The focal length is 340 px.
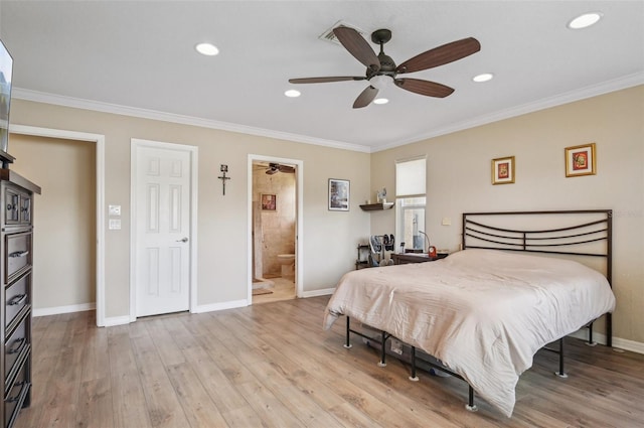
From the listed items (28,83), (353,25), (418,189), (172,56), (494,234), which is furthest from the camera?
(418,189)

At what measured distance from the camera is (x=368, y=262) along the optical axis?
5.39 m

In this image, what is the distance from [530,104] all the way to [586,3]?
73.2 inches

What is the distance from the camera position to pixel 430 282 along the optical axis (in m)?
2.77

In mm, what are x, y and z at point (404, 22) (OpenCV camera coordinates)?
(555, -1293, 2283)

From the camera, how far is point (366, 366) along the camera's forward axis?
2844 mm

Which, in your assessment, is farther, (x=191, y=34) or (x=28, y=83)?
(x=28, y=83)

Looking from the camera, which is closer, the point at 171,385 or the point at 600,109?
the point at 171,385

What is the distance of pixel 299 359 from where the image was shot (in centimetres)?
298

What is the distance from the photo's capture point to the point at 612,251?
10.6ft

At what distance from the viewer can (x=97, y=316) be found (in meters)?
3.85

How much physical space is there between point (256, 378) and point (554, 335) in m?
2.22

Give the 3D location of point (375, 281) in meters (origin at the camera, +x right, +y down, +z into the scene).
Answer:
(0.47, 0.59, 2.96)

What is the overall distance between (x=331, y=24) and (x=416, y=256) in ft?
10.6

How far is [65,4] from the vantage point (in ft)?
6.96

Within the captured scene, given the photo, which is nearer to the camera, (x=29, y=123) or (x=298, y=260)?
(x=29, y=123)

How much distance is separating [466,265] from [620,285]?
135 cm

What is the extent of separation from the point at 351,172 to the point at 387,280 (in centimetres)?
335

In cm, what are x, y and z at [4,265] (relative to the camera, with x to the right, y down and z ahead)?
(-148, 24, 157)

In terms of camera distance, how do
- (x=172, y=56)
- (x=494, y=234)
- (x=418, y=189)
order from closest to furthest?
(x=172, y=56), (x=494, y=234), (x=418, y=189)

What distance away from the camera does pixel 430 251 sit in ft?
15.0

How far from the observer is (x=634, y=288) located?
10.3ft

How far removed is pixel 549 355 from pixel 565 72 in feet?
8.37
